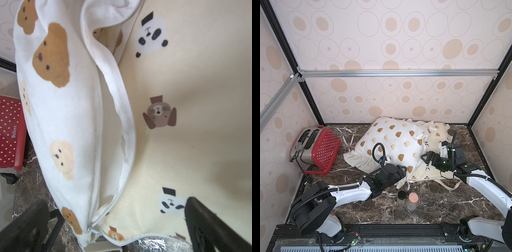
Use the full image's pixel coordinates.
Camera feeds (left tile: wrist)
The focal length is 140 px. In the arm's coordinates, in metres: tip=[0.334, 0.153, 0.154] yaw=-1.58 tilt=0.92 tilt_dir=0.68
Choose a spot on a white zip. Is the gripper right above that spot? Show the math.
White zip: pixel (113, 91)
Where the gripper would land: (156, 190)
Offset right in the image ≈ -0.004 m
Offset up in the image ≈ 0.077 m
Image right, in the arm's axes = (cos(yaw), sin(yaw)) = (cos(-1.58), sin(-1.58)) = (-0.009, -1.000)
Image up, in the arm's axes = (-sin(yaw), cos(yaw)) = (1.000, -0.009)
Move = offset right × image right + offset up × image up = -0.004 × (-0.009, -1.000) + 0.077 × (1.000, -0.009) = (0.077, 0.003) m
Target = tip + move = (0.334, 0.153) + (0.077, 0.003) = (0.411, 0.156) m
Length of the move = √(0.077² + 0.003²) = 0.077 m
Lined up (within 0.02 m)? 0.077 ≥ 0.02, so no
